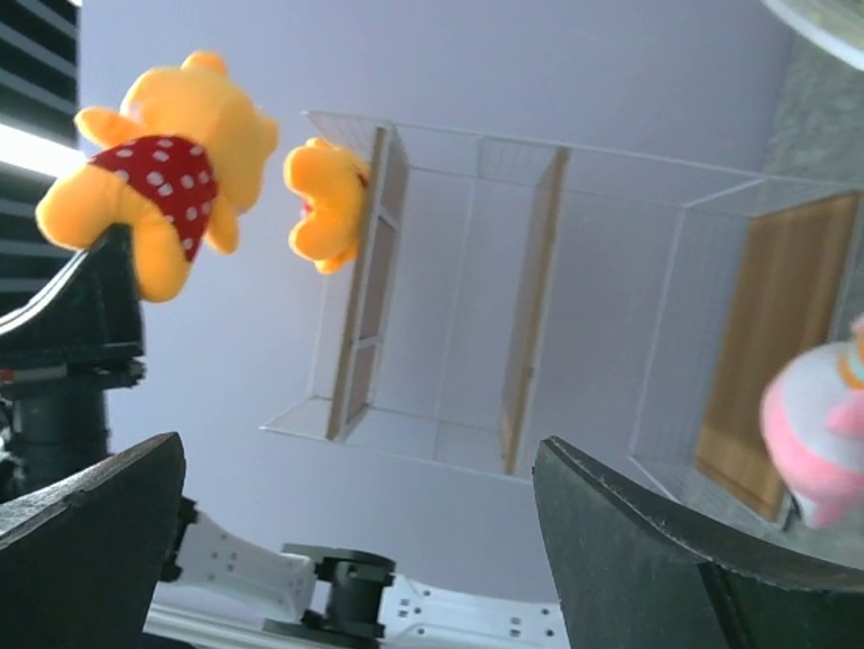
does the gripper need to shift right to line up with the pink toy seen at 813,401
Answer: yes
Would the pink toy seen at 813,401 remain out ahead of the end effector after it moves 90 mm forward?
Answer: yes
